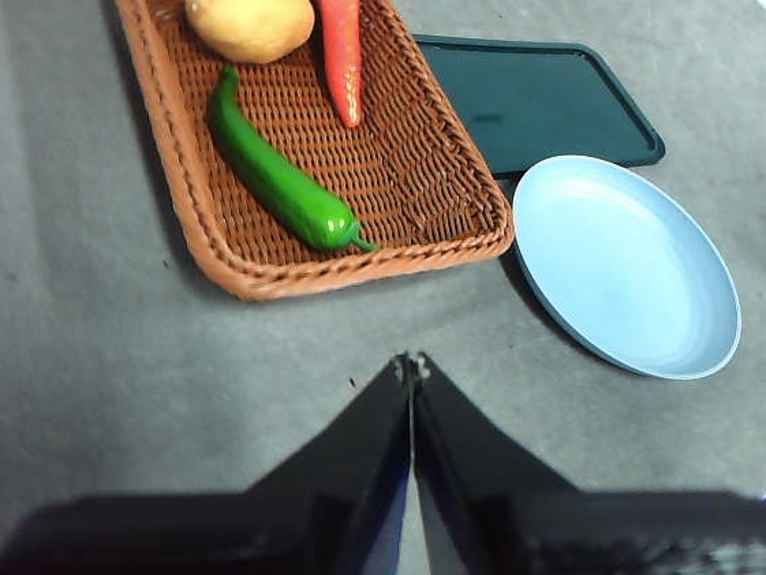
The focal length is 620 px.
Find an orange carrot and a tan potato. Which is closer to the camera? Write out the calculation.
Orange carrot: pixel (340, 19), depth: about 44.5 cm
Tan potato: pixel (249, 11), depth: about 39.9 cm
Depths: 39.9 < 44.5
Closer to the camera: tan potato
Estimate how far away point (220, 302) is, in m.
0.348
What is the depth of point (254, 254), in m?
0.359
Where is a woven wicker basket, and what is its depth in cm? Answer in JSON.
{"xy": [198, 206], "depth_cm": 30.4}
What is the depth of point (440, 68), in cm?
55.4
